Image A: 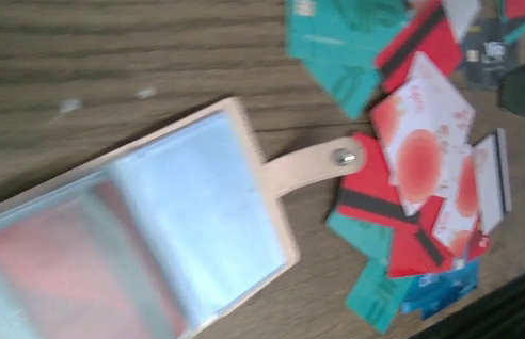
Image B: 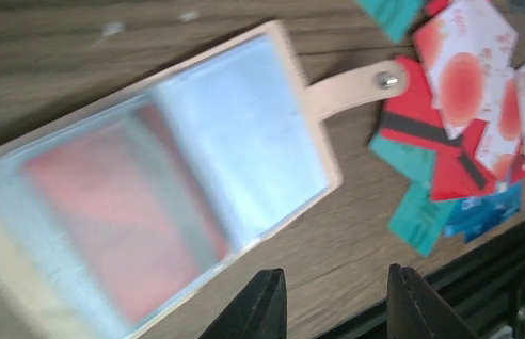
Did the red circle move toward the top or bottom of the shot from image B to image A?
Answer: bottom
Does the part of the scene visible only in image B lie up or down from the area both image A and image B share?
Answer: down
